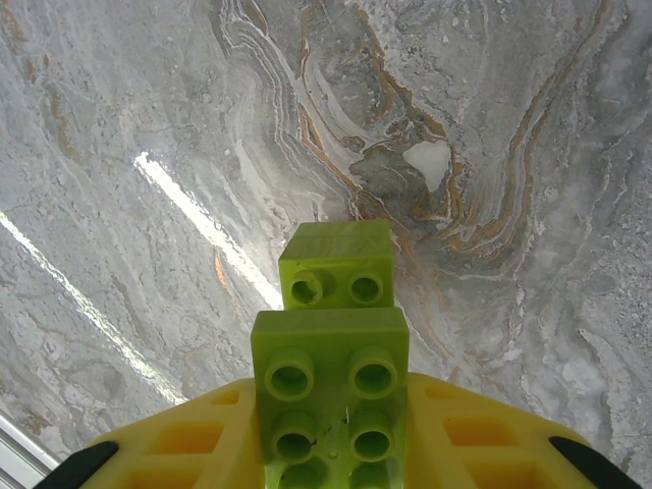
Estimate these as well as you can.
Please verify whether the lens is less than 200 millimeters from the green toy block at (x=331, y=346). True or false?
true
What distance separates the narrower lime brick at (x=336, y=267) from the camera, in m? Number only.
0.100
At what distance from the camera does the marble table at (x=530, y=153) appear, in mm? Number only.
165
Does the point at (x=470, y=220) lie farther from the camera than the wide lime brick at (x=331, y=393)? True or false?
true
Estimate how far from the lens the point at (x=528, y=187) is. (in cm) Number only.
16.9
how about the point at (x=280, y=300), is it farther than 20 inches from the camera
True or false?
false
